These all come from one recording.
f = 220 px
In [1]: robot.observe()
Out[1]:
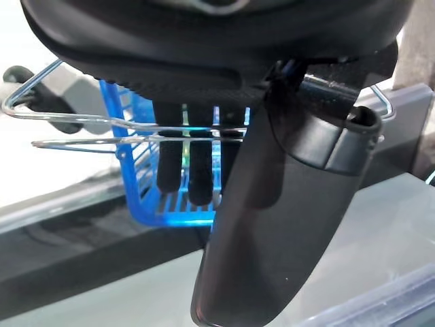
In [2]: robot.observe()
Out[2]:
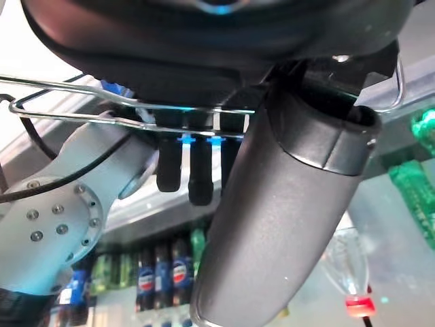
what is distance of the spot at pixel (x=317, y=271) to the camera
Roughly 20.0 inches.
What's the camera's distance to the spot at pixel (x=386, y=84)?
Roughly 11.7 inches.
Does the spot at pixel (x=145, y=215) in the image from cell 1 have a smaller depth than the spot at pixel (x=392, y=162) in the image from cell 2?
Yes.
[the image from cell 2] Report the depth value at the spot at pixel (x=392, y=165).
Roughly 18.5 inches.
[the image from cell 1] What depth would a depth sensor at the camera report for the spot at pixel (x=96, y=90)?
Roughly 22.1 inches.
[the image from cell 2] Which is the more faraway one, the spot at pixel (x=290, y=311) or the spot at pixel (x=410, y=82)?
The spot at pixel (x=290, y=311).
